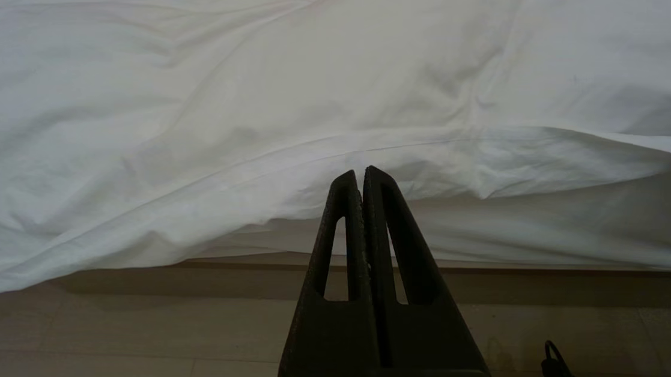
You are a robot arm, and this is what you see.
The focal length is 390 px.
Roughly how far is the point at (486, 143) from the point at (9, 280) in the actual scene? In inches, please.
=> approx 18 inches
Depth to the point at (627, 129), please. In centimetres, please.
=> Depth: 32 centimetres.
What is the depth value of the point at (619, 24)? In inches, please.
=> About 13 inches from the camera.
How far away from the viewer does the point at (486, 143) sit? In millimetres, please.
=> Maybe 328 millimetres.
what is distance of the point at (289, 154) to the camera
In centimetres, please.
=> The depth is 28 centimetres.
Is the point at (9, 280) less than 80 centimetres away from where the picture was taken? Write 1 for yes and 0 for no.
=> 1
